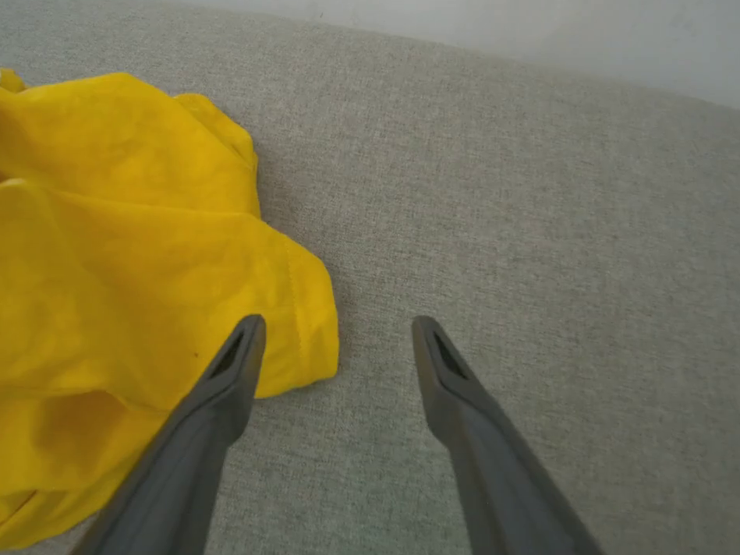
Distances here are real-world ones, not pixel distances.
Query: Find the distance between point (347, 247) and point (142, 401). No need to be exact. Write numbers in words.
Result: Eleven centimetres
Query: How much distance separates the camera from point (636, 305)? No need to be exact. Write numbers in words.
Result: Nineteen centimetres
Query: Point (271, 61) is further than point (142, 401) by how much? No need to be exact. Write numbers in words.
Result: Thirteen centimetres
Query: What's the 3D distance point (695, 222) to point (636, 305)? No need to be exact. Write numbers in words.
Result: Seven centimetres
Query: Along the optical axis, what's the offset from point (347, 247) to point (695, 222)? No need to be exact. Write numbers in words.
Result: Four centimetres
